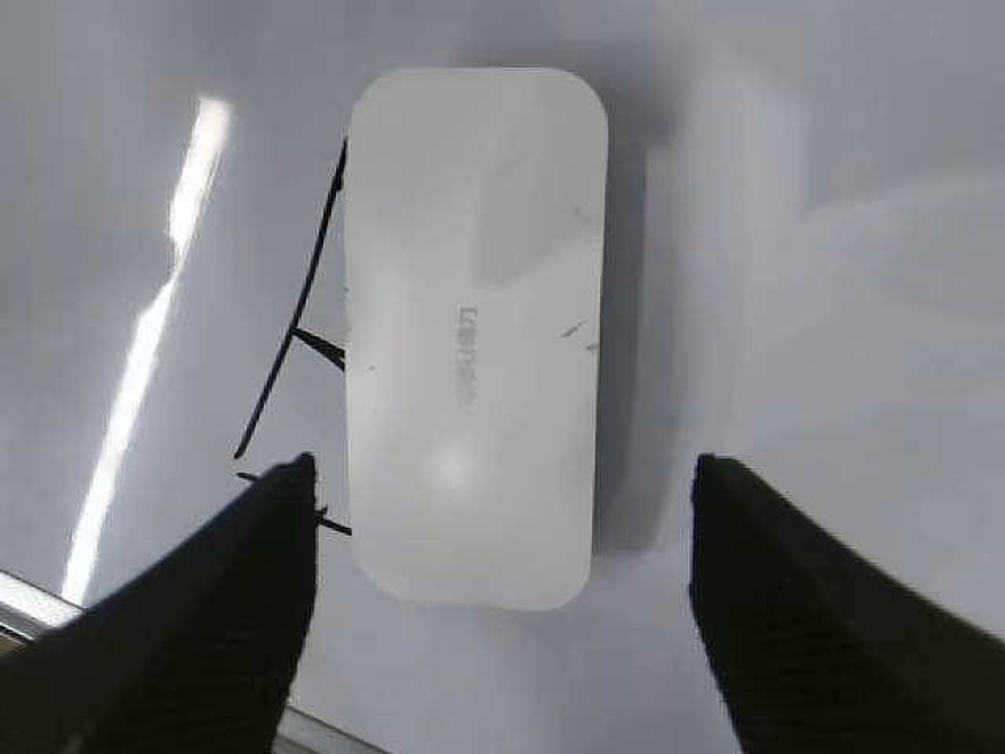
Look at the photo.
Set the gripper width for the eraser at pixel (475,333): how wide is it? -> About 6.0 cm, judging by the image.
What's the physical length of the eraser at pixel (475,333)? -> around 12.8 cm
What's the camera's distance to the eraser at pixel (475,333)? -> Roughly 17.6 cm.
